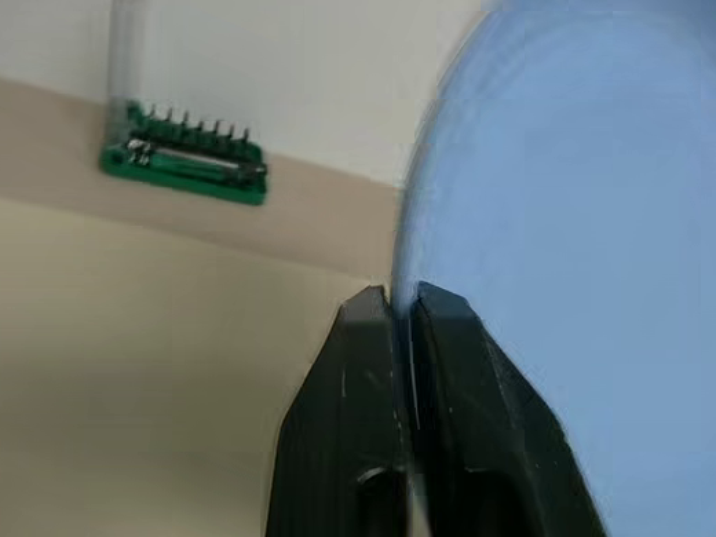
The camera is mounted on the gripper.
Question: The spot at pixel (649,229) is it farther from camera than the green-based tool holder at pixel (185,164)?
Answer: No

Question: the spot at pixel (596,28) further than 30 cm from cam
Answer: No

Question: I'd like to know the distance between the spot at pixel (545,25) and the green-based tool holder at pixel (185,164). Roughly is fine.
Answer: Approx. 46 cm

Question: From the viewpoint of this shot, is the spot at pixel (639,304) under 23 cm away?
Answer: Yes

